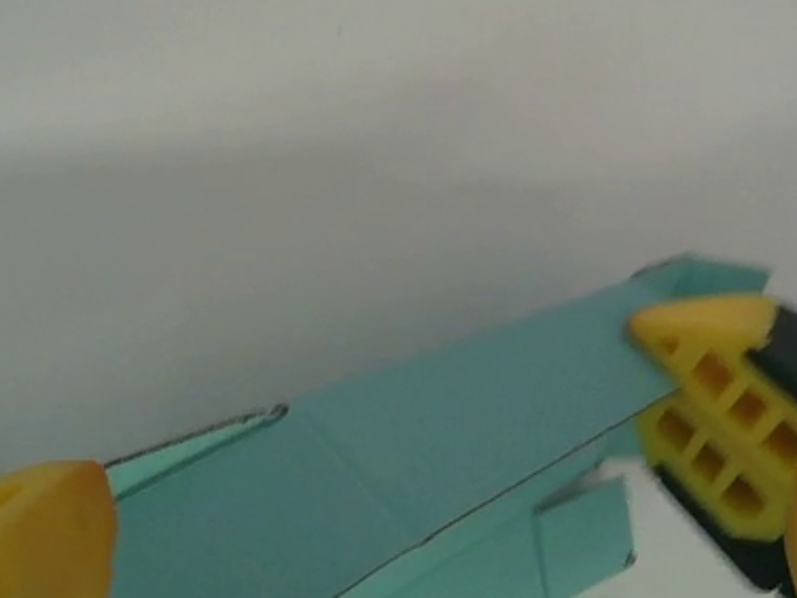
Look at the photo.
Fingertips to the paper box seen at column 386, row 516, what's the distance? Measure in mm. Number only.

66

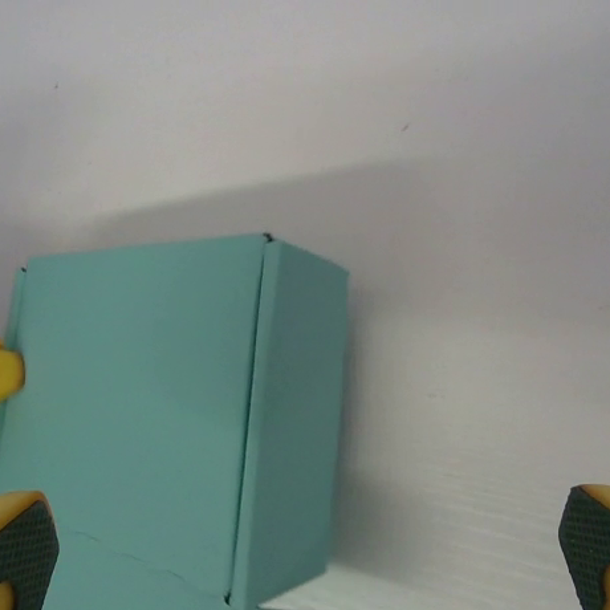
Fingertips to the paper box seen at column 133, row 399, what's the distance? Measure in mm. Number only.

98

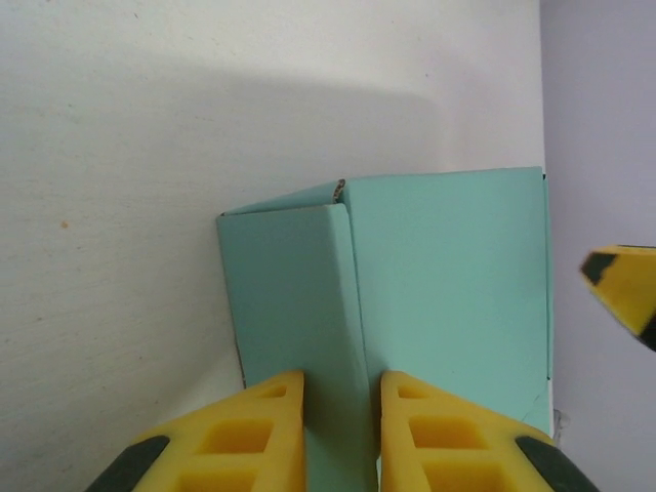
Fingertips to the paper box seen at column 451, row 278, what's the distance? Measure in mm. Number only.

46

